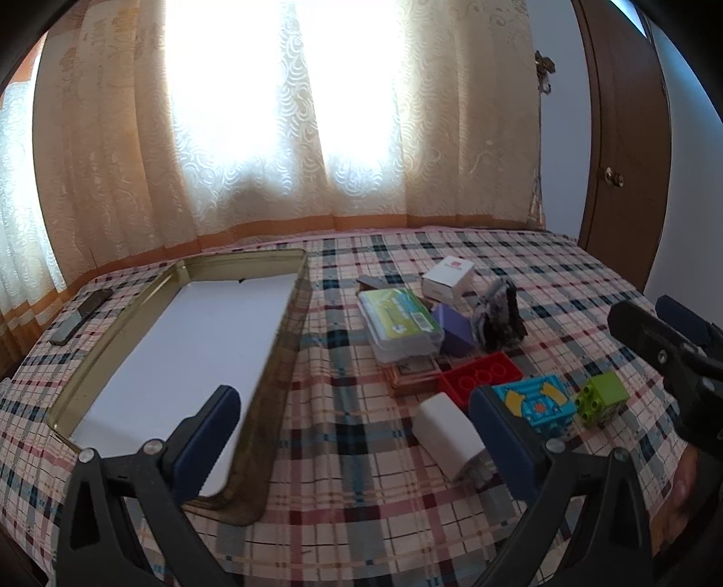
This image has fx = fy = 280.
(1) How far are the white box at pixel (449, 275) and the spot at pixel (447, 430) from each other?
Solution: That's roughly 20.8 cm.
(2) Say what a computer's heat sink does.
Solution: Draws heat away from components
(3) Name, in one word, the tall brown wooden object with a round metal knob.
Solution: Door
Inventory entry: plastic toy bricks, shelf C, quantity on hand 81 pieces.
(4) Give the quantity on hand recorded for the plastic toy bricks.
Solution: The recorded quantity on hand is 81 pieces.
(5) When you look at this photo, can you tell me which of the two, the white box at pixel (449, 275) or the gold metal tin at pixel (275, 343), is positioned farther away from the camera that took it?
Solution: The farther one is the white box.
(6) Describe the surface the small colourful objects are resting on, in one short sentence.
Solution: They are resting on a surface covered with plaid fabric.
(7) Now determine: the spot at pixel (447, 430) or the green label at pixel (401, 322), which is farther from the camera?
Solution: That's the green label.
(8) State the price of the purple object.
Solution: I can't tell its price from the photo.
